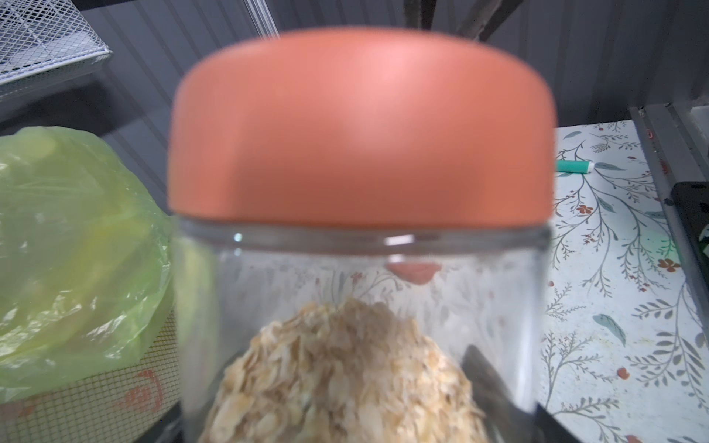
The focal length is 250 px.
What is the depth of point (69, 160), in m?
0.16
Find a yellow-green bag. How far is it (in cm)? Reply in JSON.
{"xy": [87, 305], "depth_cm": 14.5}
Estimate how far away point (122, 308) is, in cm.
15.8
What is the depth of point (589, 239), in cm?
29.3
